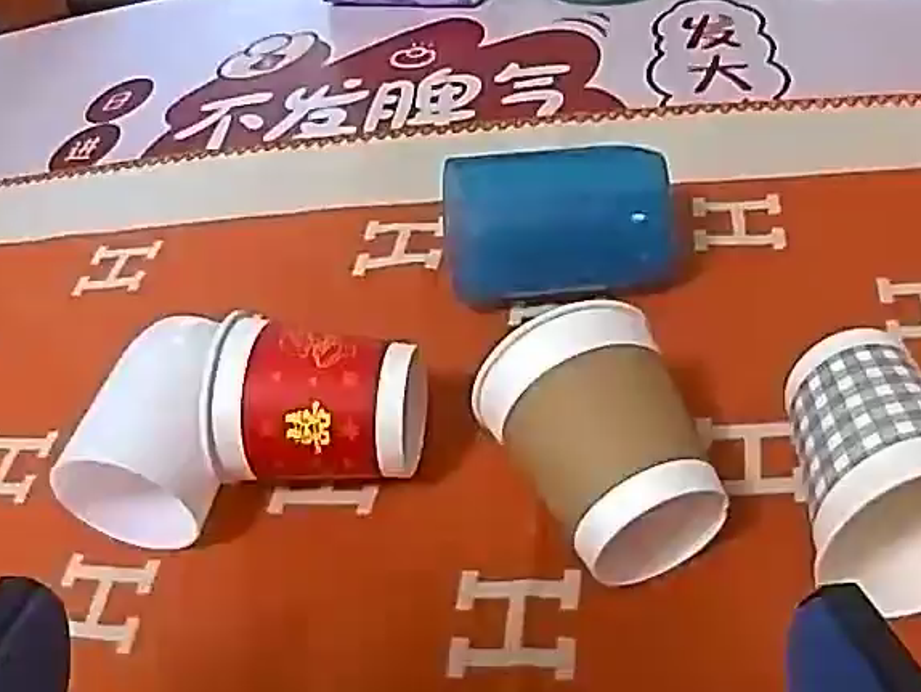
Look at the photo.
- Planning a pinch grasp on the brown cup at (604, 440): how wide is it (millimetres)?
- About 62 millimetres across.
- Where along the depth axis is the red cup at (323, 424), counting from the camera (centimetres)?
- It's about 37.0 centimetres away.
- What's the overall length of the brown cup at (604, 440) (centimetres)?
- Maybe 10.6 centimetres.
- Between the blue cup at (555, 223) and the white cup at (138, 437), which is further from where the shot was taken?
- The blue cup lies farther out.
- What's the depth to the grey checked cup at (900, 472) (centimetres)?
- Approximately 27.3 centimetres.
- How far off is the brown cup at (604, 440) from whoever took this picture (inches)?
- It's roughly 12.7 inches from the lens.
